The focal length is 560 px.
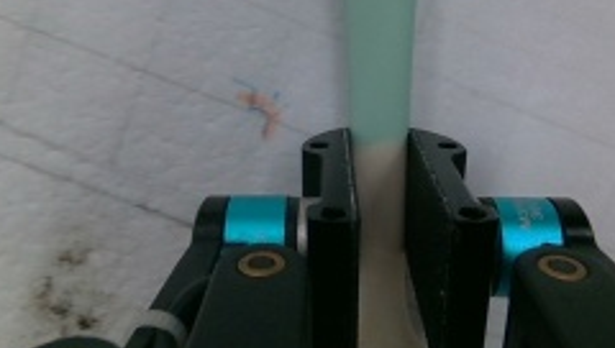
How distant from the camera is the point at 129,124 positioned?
4.34 inches

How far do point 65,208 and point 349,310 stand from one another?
0.067m

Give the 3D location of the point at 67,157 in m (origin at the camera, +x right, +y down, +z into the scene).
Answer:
(-0.047, -0.003, 0.112)

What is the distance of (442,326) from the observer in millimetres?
76

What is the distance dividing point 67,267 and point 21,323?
16mm

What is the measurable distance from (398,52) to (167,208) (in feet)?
0.179

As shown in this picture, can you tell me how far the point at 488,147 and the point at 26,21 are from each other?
0.305 ft

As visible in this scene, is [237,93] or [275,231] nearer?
[275,231]

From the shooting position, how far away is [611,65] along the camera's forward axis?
106 millimetres

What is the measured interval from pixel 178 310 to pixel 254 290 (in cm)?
1.1

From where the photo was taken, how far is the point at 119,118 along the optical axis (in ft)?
0.362

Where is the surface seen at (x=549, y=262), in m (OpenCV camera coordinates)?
(0.030, 0.011, 0.069)

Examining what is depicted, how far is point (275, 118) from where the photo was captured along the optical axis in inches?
4.31

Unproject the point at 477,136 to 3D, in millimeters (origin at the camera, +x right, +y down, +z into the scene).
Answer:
(34, -7, 109)

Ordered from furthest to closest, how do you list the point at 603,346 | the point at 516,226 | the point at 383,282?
the point at 383,282 > the point at 516,226 > the point at 603,346

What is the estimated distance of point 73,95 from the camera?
0.110m

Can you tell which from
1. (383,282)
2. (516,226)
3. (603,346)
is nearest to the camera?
(603,346)

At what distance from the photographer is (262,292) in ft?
0.211

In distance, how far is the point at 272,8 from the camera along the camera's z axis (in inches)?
4.19

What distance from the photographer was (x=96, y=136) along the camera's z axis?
111mm

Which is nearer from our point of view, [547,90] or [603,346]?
[603,346]

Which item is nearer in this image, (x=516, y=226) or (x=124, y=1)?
(x=516, y=226)
